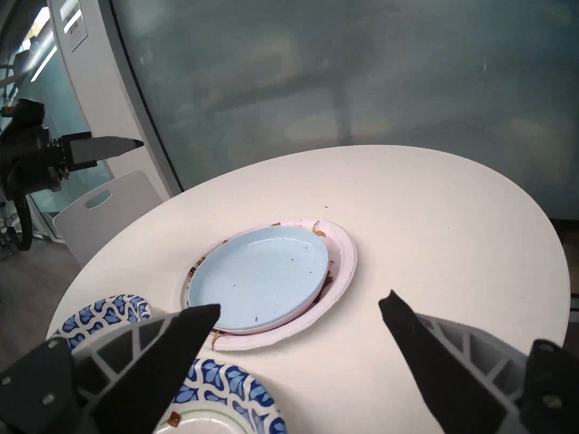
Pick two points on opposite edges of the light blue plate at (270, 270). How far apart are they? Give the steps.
Actual size ≈ 18.2 cm
Opposite edges: (189, 305), (327, 251)
Apparent size = sqrt((327 - 189)^2 + (305 - 251)^2) = 148 px
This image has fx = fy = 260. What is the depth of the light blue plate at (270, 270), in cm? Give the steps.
Depth = focal length * actual size / apparent size = 260 * 18.2 / 148 = 32.0 cm
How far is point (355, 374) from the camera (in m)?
0.224
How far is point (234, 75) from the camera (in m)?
0.916
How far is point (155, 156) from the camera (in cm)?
125.9
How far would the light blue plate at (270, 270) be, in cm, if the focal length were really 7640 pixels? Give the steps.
Depth = focal length * actual size / apparent size = 7640 * 18.2 / 148 = 939.5 cm
